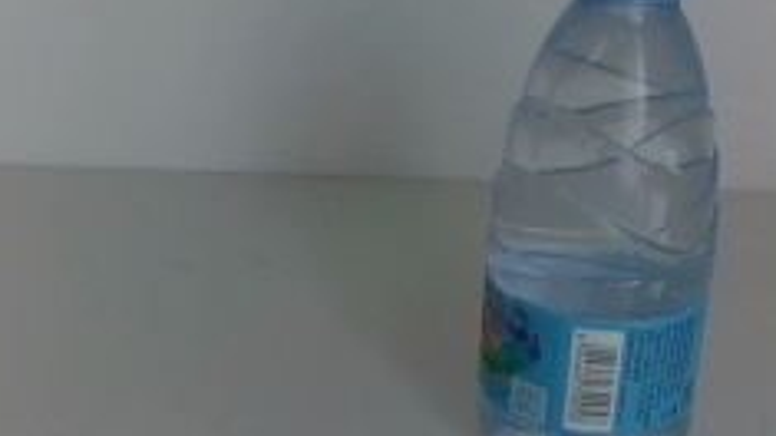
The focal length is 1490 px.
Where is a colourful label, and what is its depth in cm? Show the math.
Location: (589, 378)
Edges: (481, 353), (693, 380)
Apparent size = sqrt((693 - 481)**2 + (380 - 353)**2) = 214 px
True size ~ 6.2 cm
Depth = focal length * true size / apparent size = 1490 * 6.2 / 214 = 43.2 cm
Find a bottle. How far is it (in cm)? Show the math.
Location: (602, 203)
Edges: (497, 188), (716, 215)
Apparent size = sqrt((716 - 497)**2 + (215 - 188)**2) = 221 px
True size ~ 6.2 cm
Depth = focal length * true size / apparent size = 1490 * 6.2 / 221 = 41.8 cm
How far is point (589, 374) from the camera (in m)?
0.425
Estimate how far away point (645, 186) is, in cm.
40.6
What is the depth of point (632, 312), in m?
0.418
